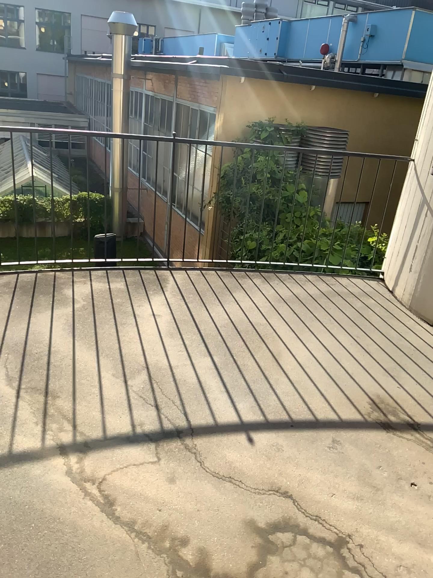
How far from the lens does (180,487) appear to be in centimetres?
188

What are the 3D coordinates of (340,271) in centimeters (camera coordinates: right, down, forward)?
(110, -15, 429)

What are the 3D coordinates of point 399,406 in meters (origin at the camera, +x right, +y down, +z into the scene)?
(0.95, 0.62, 2.53)

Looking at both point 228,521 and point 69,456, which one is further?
point 69,456

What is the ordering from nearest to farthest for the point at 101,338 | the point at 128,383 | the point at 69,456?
1. the point at 69,456
2. the point at 128,383
3. the point at 101,338

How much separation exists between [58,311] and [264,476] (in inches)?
68.4

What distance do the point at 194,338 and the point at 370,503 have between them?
54.4 inches

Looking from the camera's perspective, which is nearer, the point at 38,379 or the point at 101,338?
the point at 38,379

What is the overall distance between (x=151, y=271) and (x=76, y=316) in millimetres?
972

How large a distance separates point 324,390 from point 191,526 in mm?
1133

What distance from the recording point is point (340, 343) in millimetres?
3096

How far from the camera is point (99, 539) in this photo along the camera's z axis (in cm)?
163

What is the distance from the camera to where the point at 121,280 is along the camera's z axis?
12.0ft

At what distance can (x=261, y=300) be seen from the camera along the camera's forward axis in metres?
3.56

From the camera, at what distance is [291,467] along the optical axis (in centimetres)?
204

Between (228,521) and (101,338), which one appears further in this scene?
(101,338)

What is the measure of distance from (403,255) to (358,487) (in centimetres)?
223

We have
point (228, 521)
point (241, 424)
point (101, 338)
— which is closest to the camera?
point (228, 521)

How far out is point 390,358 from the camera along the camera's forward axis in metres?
2.98

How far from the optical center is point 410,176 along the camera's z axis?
3785 mm

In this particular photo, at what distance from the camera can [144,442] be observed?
6.83ft

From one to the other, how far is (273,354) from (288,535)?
1.25m

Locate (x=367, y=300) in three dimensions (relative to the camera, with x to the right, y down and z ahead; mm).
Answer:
(1170, 101, 3758)
